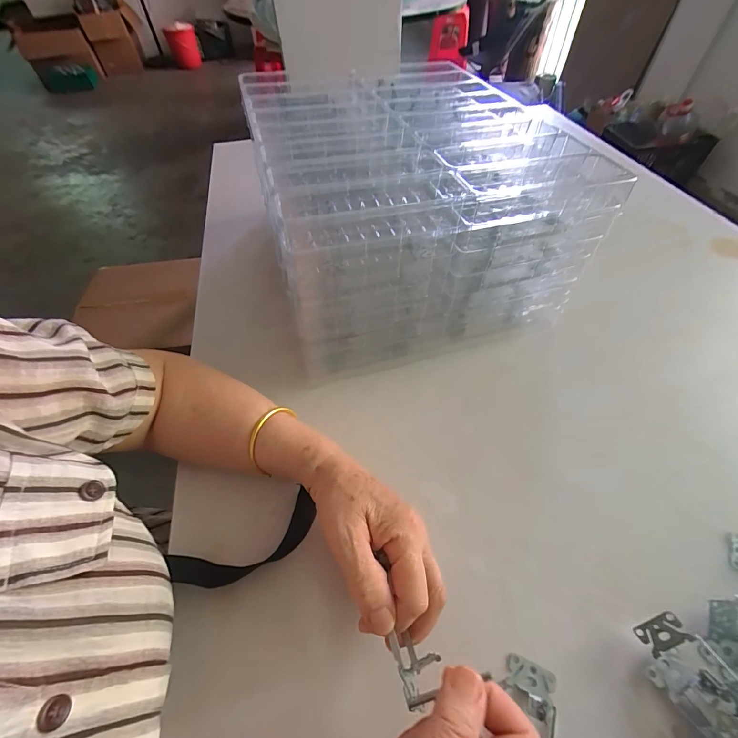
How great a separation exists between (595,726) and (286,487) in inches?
11.60

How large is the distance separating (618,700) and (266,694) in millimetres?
257

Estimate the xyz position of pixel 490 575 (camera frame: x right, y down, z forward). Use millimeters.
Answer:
(108, 182, 305)

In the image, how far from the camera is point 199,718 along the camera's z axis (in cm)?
24.9

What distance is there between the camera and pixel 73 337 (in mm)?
270

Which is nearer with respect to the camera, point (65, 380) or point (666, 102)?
point (65, 380)

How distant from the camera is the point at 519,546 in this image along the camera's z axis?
31.9 centimetres

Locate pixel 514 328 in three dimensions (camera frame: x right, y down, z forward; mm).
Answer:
(194, -54, 462)

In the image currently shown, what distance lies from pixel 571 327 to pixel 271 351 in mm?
404

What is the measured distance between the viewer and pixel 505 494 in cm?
34.5

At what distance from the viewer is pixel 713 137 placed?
1594 millimetres

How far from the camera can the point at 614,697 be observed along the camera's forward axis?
250 mm

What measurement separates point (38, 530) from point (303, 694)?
0.215 metres

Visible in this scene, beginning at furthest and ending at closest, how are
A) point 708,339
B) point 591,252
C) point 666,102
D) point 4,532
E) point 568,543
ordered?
1. point 666,102
2. point 708,339
3. point 591,252
4. point 568,543
5. point 4,532

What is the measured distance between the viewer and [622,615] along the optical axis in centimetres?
27.9

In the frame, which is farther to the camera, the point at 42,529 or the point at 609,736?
the point at 609,736

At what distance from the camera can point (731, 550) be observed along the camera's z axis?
0.301 m

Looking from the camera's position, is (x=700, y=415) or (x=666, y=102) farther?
(x=666, y=102)

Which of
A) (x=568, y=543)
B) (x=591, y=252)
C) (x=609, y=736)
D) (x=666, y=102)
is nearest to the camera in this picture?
(x=609, y=736)

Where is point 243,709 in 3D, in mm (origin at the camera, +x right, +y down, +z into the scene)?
(-92, 249, 253)

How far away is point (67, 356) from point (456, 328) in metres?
0.378

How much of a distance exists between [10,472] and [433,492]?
0.313m

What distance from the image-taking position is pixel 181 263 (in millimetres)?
1011
